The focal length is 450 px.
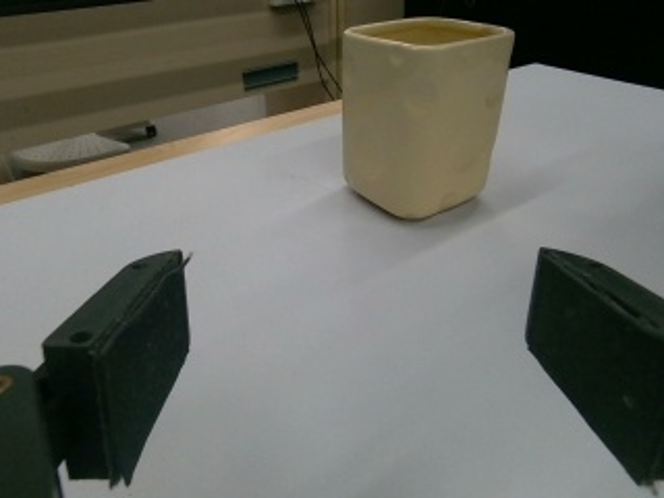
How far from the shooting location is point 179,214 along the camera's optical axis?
1.037 ft

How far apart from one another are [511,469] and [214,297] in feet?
0.526

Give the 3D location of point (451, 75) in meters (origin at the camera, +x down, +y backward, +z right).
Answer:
(-0.093, -0.245, 0.064)

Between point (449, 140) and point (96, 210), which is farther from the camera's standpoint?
point (96, 210)

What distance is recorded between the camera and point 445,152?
0.272 metres

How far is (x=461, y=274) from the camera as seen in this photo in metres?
0.257

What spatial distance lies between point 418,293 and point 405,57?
0.412 feet

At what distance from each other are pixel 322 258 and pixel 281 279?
3.0 cm

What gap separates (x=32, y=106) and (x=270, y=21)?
740mm

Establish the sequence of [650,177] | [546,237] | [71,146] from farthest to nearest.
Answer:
[71,146]
[650,177]
[546,237]

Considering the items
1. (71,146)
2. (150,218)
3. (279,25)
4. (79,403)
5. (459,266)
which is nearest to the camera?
(79,403)

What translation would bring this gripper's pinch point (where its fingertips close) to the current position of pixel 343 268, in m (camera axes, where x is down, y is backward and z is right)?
(0.004, -0.149, 0.002)

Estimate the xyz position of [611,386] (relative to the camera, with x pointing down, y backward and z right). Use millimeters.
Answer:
(24, -81, 49)

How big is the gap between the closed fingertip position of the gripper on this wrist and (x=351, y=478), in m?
0.090

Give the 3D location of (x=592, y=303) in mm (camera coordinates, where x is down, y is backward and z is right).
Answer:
(10, -85, 48)

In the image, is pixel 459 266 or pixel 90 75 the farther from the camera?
pixel 90 75

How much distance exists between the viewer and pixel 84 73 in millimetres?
1209

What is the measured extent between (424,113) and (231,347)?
0.163 metres

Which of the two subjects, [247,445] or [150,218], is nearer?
[247,445]

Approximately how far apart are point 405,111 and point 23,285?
0.242m

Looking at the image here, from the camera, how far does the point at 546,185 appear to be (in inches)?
13.48

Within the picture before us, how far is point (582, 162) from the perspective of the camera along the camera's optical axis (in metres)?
0.371

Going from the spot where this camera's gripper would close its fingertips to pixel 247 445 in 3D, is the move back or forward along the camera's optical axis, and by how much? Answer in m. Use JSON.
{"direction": "forward", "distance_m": 0.059}

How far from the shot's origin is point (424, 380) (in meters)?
0.198

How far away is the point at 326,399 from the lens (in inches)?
7.48

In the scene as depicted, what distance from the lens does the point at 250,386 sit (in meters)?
0.195

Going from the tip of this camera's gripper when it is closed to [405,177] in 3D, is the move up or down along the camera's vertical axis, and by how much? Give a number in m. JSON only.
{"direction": "up", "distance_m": 0.051}
